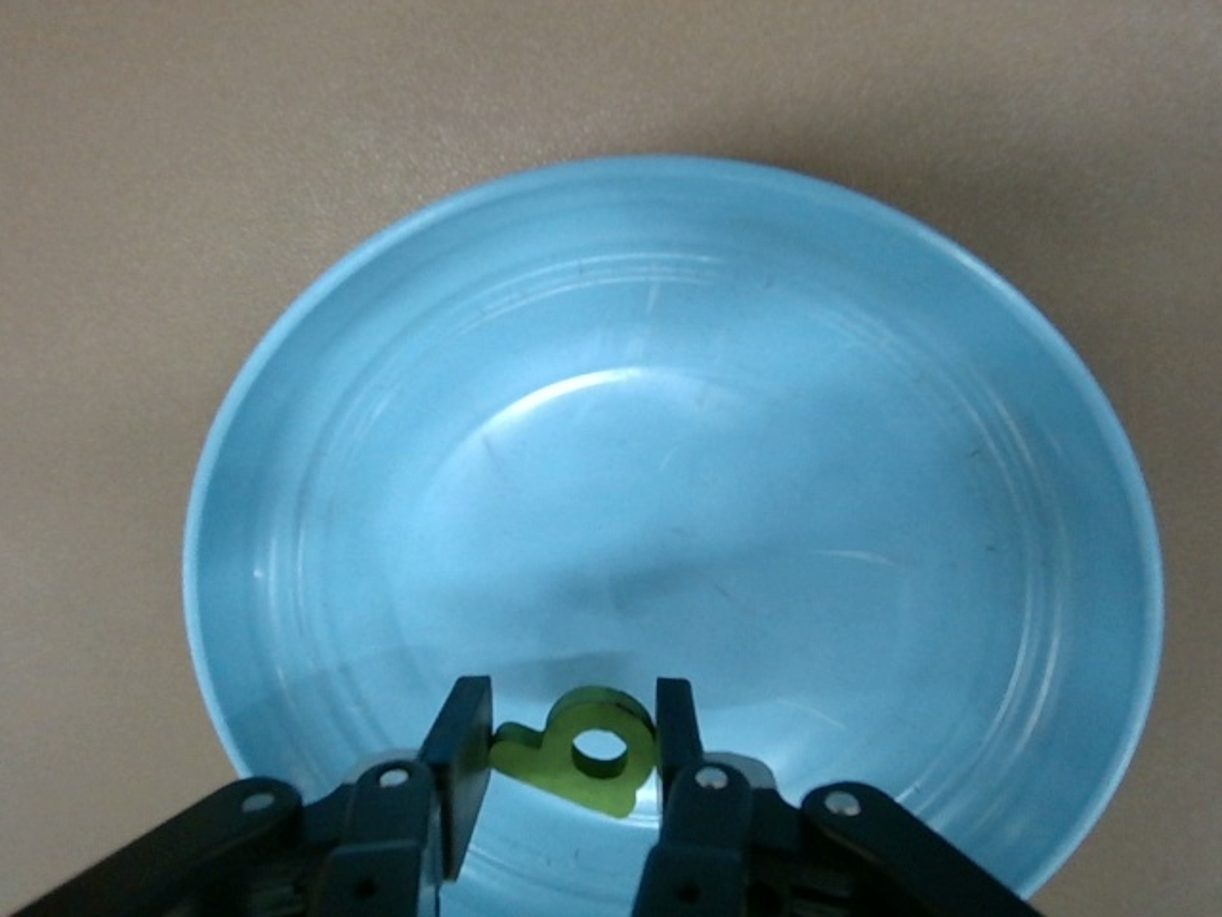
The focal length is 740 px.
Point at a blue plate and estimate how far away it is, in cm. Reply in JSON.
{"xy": [342, 344], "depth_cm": 14.9}
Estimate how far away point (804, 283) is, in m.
0.143
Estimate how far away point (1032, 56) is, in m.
0.136
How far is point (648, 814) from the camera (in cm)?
18.9
